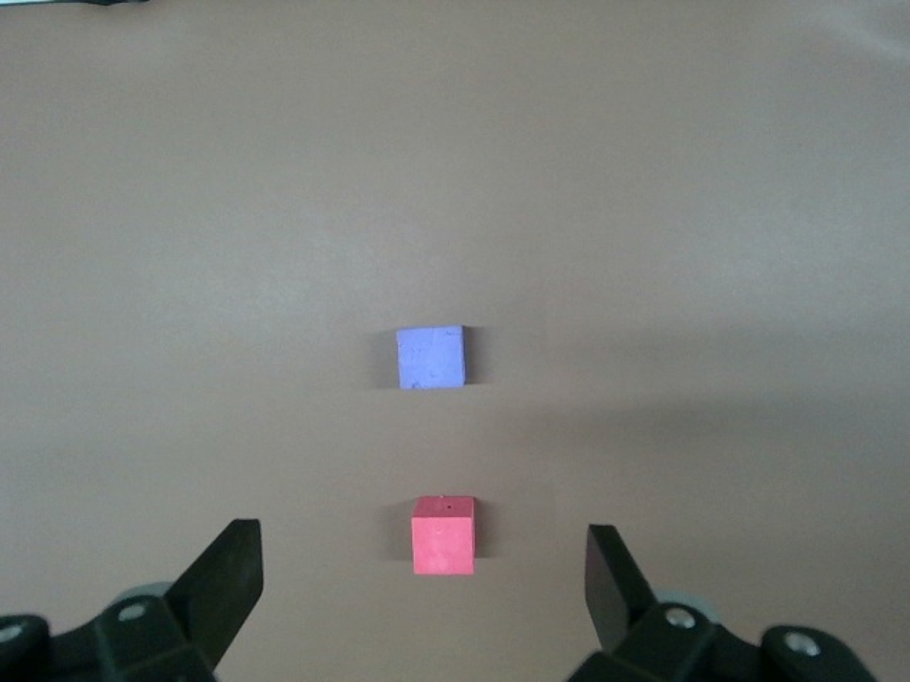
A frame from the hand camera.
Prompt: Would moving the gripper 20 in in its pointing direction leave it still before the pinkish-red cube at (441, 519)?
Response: No.

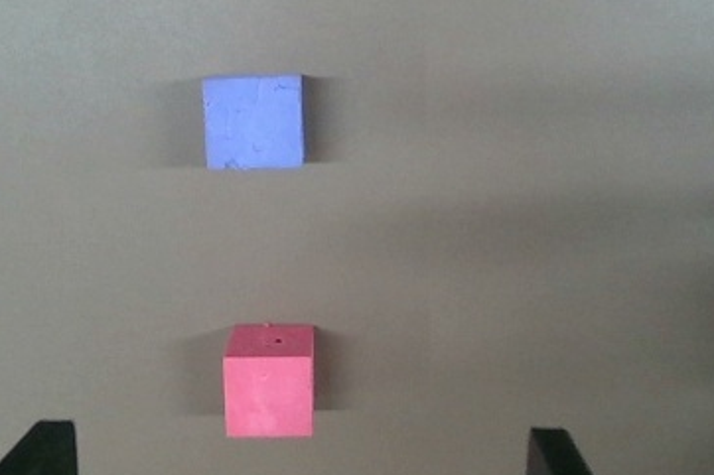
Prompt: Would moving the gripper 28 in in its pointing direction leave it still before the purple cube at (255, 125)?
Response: No.

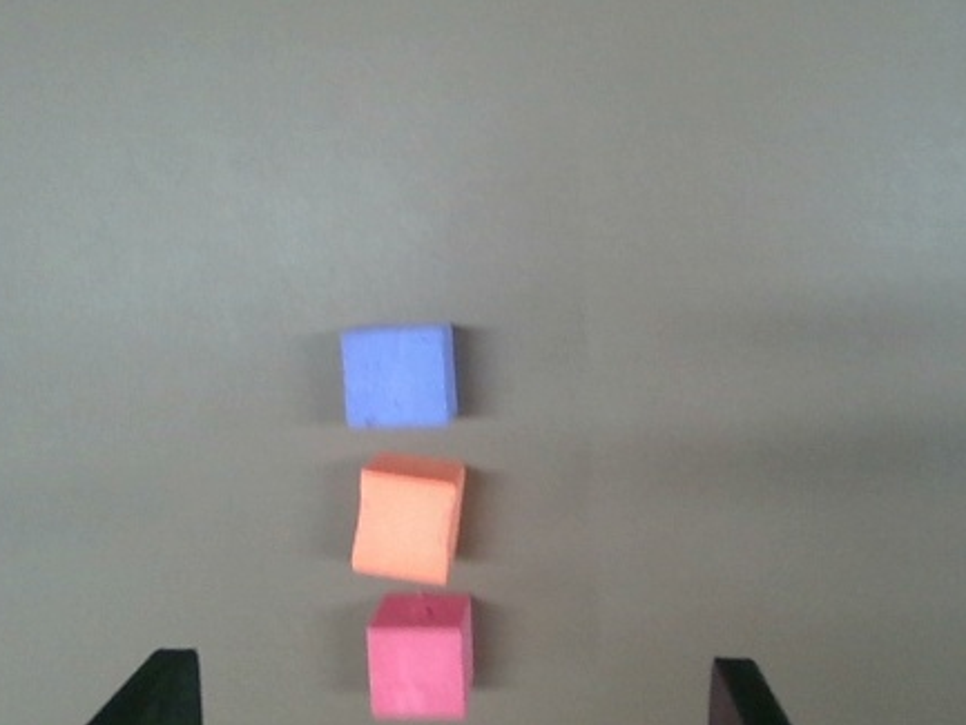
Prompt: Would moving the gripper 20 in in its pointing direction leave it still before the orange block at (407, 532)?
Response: No.

